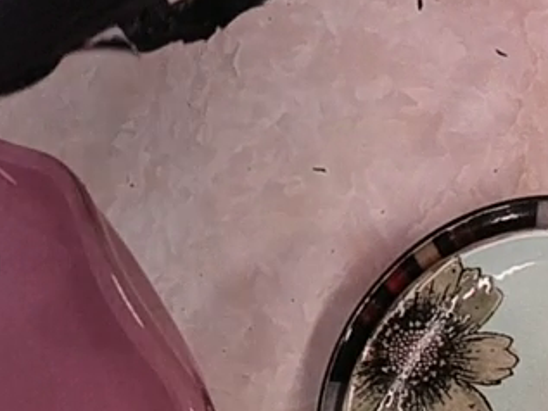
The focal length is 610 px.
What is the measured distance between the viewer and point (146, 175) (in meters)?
0.422

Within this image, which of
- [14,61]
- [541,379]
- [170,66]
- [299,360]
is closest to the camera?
[14,61]

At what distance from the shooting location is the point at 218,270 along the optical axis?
38.2 centimetres

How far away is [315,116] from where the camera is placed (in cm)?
38.9

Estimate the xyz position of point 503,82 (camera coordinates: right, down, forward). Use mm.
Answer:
(141, -72, 350)

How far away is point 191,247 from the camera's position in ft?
1.291

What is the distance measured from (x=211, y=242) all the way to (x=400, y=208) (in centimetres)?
12.1

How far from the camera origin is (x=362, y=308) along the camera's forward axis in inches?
11.87

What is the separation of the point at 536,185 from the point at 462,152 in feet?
0.159

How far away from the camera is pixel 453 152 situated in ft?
1.148

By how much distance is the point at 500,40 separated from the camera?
35.7 centimetres

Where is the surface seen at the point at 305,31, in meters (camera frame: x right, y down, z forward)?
(0.023, -0.119, 0.410)

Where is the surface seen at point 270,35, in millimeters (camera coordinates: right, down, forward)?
(-1, -119, 419)

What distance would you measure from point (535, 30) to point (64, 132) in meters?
0.354

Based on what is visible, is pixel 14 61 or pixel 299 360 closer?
pixel 14 61

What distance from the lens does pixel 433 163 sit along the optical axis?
1.157 ft

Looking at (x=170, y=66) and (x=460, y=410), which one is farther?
(x=170, y=66)

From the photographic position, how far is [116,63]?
0.465 meters

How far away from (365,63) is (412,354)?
0.191m

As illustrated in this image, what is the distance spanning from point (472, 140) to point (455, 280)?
98mm

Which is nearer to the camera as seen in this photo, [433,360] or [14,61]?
[14,61]

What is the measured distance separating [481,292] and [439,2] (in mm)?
197

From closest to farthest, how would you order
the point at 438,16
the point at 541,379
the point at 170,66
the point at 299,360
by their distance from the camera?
the point at 541,379 → the point at 299,360 → the point at 438,16 → the point at 170,66
